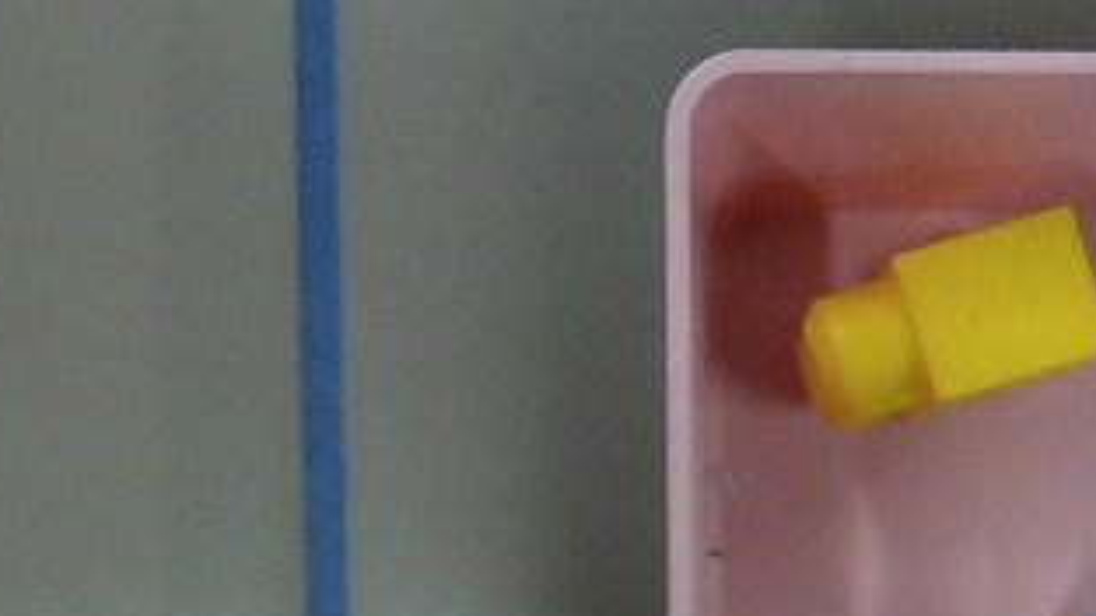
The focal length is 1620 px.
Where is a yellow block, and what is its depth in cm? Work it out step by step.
Location: (992, 306)
Opposite edges: (803, 367), (1090, 276)
Apparent size = √((1090 − 803)² + (367 − 276)²) = 301 px
Real size ≈ 6.4 cm
Depth = focal length × real size ÷ apparent size = 1620 × 6.4 ÷ 301 = 34.4 cm
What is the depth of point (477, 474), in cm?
39.0
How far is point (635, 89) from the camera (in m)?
0.392
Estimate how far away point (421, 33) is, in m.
0.393
